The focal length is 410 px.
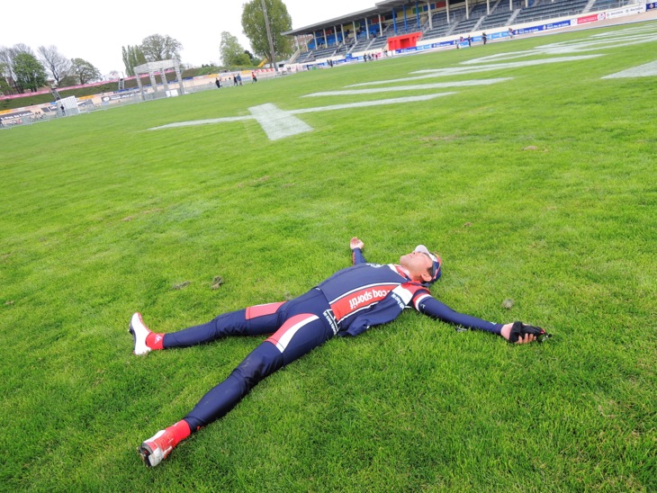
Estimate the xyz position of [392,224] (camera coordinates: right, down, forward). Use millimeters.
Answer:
(780, -267, 4996)

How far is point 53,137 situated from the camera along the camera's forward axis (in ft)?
80.9

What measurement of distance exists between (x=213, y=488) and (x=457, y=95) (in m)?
13.3

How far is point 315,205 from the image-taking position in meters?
6.12

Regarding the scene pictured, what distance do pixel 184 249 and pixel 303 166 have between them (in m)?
3.62

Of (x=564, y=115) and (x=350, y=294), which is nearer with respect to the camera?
(x=350, y=294)

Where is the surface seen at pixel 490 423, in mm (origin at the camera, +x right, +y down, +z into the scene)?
(878, 956, 2229)

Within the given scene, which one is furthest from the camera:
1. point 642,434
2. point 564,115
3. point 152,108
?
point 152,108

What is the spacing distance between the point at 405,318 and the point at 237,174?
245 inches

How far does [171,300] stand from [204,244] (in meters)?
1.37

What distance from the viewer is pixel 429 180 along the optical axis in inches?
243

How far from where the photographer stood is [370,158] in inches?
313

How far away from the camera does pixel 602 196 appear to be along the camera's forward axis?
4.64 metres

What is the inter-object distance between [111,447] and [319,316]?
1.55 metres

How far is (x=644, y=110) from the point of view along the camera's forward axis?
765 cm

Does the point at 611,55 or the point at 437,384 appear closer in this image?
the point at 437,384

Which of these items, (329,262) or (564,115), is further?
(564,115)

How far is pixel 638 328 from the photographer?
2725mm

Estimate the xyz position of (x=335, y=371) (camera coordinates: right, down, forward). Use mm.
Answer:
(46, 845, 2795)

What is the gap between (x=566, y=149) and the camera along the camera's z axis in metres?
6.38

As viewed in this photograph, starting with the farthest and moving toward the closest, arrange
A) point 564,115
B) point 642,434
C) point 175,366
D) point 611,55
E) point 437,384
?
1. point 611,55
2. point 564,115
3. point 175,366
4. point 437,384
5. point 642,434

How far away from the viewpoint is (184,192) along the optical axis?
8.00 m

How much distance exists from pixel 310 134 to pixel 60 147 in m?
14.0
